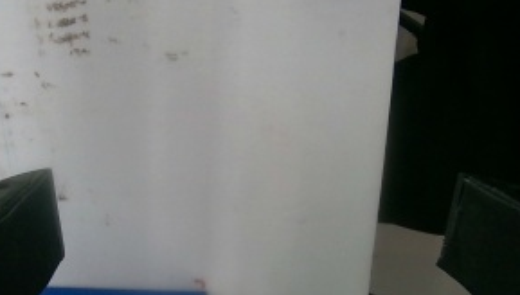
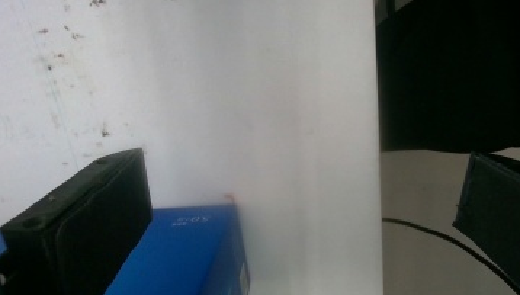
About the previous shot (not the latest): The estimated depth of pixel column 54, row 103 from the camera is 28.4 cm.
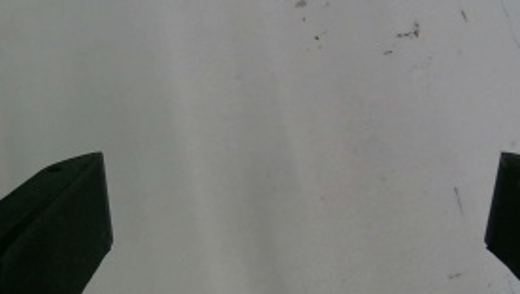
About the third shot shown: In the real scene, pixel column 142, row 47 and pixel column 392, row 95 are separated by 14.3 cm, point to point.
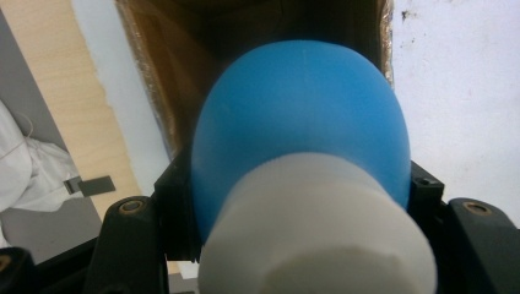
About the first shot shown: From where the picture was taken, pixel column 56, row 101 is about 28.4 cm away.
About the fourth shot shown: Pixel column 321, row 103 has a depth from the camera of 8.2 cm.
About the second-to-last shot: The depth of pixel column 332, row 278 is 21.3 cm.
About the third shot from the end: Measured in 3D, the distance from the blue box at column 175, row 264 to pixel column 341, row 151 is 17.1 cm.
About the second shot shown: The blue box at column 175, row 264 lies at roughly 23.7 cm from the camera.
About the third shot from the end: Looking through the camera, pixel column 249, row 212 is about 31.9 cm away.
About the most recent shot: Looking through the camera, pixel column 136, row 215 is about 8.2 cm away.
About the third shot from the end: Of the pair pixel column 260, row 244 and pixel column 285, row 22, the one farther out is pixel column 260, row 244.
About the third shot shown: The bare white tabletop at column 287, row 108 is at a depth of 22.6 cm.
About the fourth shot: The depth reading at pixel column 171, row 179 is 9.3 cm.
